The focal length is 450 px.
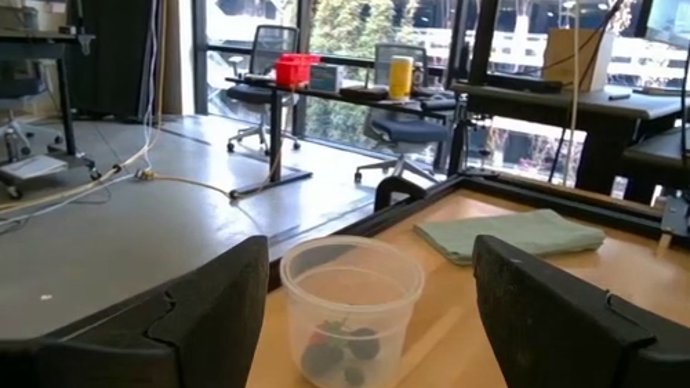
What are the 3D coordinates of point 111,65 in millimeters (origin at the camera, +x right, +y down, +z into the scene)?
(-2331, -1280, 4325)

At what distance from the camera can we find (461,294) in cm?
48.0

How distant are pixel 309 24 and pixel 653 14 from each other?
3.259 meters

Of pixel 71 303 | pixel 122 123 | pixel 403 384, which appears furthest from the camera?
pixel 122 123

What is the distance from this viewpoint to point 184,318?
6.6cm

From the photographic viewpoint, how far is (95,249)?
2.165m

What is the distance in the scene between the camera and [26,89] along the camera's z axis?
329.2cm

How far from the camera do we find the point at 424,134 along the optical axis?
2.986m

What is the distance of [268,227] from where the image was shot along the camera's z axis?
2544mm

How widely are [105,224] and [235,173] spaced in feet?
3.594

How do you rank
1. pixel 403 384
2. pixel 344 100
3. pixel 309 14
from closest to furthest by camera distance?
1. pixel 403 384
2. pixel 344 100
3. pixel 309 14

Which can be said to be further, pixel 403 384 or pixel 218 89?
pixel 218 89

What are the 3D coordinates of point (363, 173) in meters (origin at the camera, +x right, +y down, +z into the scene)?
(0.145, -0.165, 3.518)

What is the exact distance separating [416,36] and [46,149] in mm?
2939

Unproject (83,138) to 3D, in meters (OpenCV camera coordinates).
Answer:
(-2.334, -0.493, 3.885)

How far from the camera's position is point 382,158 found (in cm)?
369.5

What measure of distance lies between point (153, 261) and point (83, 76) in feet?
10.403

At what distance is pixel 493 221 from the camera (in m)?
0.659

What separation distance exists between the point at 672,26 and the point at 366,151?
271.5cm

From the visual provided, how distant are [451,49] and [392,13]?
0.567 meters

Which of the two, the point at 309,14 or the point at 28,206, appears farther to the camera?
the point at 309,14

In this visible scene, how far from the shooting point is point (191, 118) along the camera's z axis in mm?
4810

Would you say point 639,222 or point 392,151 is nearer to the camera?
point 639,222
